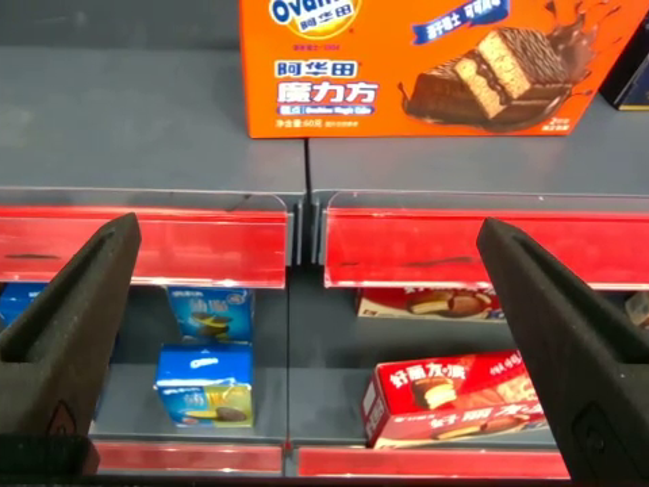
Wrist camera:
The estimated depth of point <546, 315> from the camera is 3.8 inches.
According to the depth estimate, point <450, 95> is 8.9 inches from the camera.
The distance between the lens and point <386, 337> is 24.2 inches.
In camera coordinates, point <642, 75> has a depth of 10.1 inches.
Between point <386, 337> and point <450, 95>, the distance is 17.3 inches.
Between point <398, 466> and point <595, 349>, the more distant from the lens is point <398, 466>.
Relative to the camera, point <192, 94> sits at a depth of 10.1 inches.
